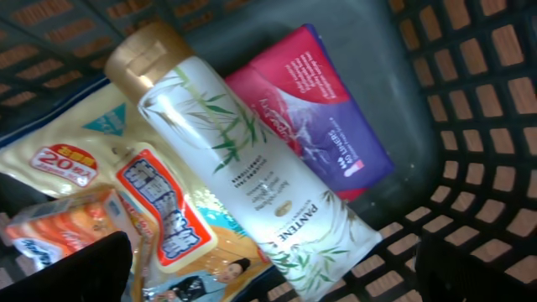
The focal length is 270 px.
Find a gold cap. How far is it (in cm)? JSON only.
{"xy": [148, 60], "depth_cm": 14.3}
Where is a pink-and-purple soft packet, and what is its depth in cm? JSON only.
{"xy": [323, 117], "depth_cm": 19.6}
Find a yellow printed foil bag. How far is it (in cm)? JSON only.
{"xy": [101, 143], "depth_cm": 19.2}
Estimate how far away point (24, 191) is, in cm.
22.0
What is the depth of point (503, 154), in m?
0.206
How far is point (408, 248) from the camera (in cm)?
21.6
